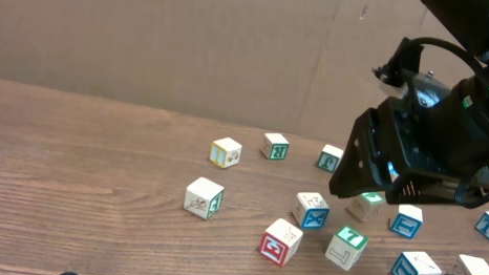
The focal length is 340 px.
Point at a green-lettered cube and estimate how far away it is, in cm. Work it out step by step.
Location: (347, 244)
Edge pixels: (336, 263), (356, 231)
Apparent size = sqrt((356 - 336)^2 + (263 - 231)^2) = 38 px
Physical size: about 4.0 cm
Depth = focal length * physical size / apparent size = 340 * 4.0 / 38 = 35.8 cm
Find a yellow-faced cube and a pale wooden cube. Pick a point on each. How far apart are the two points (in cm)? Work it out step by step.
Yellow-faced cube: at (226, 147), depth: about 46.1 cm
Pale wooden cube: at (203, 203), depth: about 36.2 cm
Difference in the image plane: about 6.9 cm
Depth difference = 46.1 - 36.2 = 9.9 cm
Distance = sqrt(difference in the image plane^2 + depth difference^2) = sqrt(6.9^2 + 9.9^2) = 12.1 cm
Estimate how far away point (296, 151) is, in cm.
57.3
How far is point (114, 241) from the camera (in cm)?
31.6
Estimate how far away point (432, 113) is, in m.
0.25
